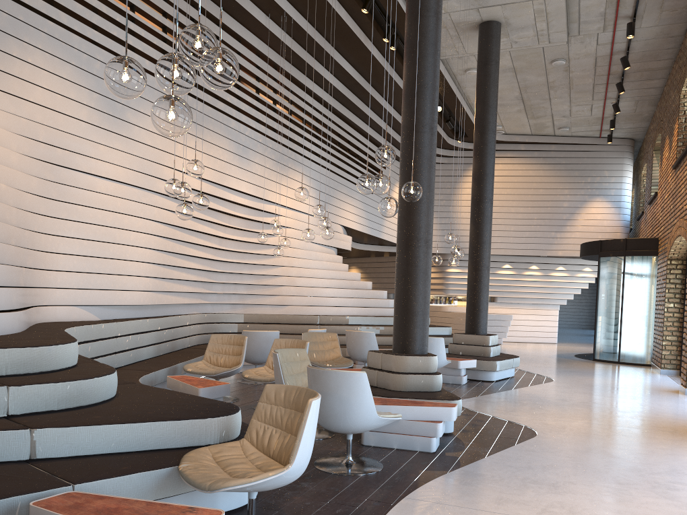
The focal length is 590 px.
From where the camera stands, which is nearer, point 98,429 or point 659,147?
point 98,429

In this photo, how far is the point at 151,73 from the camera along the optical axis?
765cm

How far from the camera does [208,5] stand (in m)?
8.76

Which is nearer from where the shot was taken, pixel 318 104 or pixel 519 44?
pixel 519 44

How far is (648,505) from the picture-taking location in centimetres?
369

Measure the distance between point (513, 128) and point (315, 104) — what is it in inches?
285

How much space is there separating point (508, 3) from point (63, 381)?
909 cm

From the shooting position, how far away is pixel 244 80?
9.88 meters

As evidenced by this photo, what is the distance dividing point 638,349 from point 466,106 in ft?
23.0

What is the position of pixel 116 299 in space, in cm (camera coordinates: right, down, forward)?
(-266, 49, 692)

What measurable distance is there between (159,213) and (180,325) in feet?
6.54

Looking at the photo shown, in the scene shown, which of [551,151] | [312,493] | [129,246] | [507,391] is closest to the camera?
[312,493]

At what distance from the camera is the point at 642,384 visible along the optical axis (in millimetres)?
9766

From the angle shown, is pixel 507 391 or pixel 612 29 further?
pixel 612 29

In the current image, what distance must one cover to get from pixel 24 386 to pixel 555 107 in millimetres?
14585

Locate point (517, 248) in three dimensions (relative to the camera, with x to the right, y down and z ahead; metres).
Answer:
(5.20, -0.26, 17.92)

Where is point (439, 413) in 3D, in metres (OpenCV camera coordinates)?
(0.82, 1.33, 4.96)

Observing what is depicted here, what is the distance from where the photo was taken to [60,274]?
20.2ft

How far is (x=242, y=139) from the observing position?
955 cm

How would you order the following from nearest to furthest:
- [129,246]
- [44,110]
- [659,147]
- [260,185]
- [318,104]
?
[44,110] → [129,246] → [260,185] → [318,104] → [659,147]

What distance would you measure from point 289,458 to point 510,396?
5.73 metres

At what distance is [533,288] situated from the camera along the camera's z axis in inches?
746

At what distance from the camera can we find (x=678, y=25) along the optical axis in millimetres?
10751
